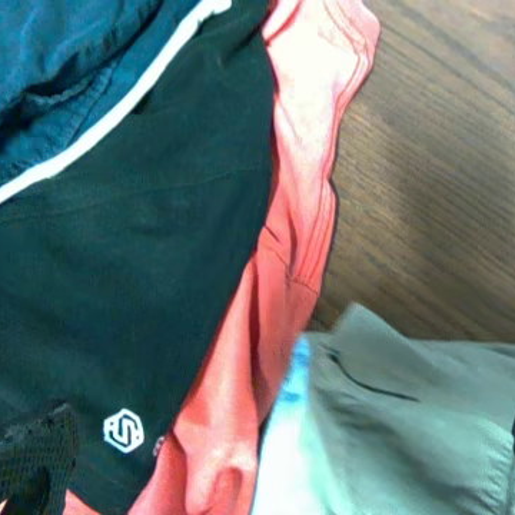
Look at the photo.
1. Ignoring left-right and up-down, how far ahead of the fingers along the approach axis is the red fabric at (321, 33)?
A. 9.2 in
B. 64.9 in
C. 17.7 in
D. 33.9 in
A. 9.2 in
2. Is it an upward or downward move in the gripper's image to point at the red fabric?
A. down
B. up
B. up
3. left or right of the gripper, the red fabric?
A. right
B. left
A. right
